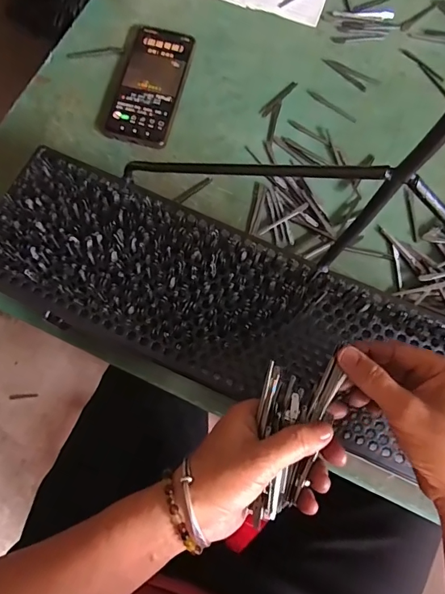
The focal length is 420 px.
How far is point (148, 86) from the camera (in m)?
0.497
